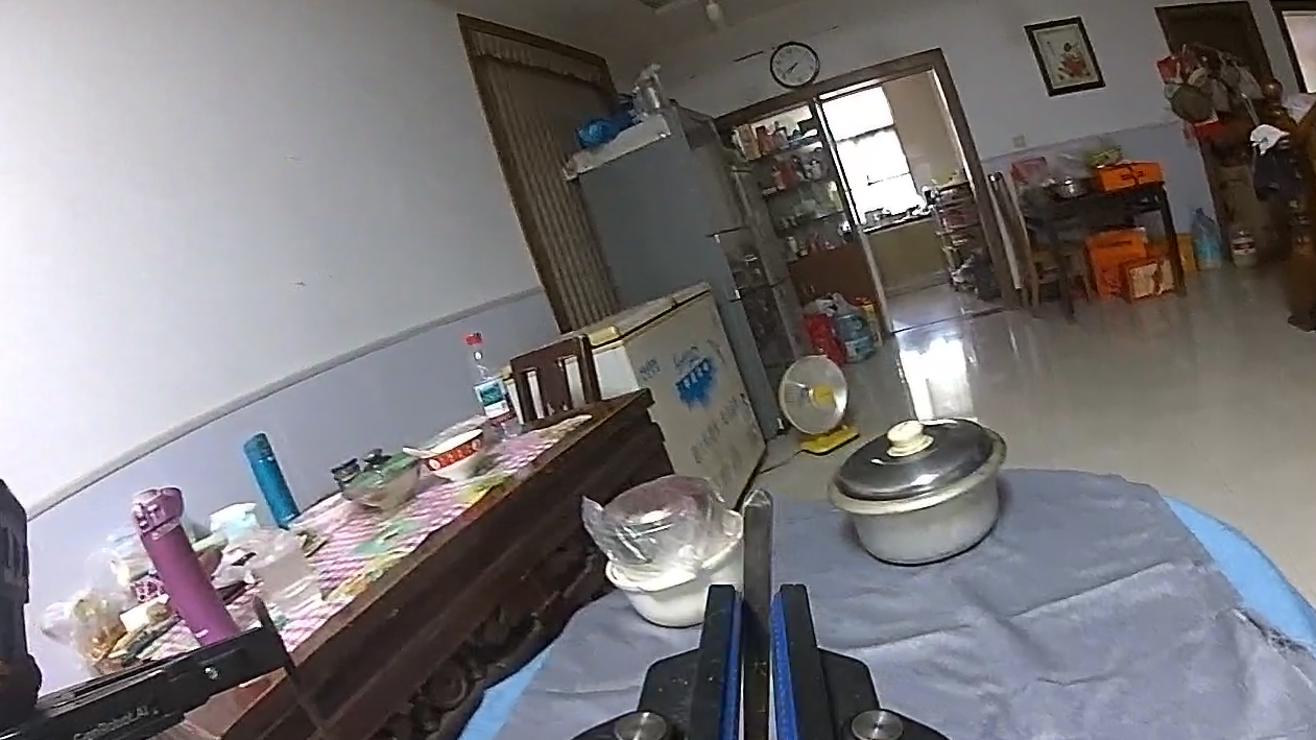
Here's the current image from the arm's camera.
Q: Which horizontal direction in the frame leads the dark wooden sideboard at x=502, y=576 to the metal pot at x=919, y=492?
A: right
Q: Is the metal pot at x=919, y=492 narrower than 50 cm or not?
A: yes
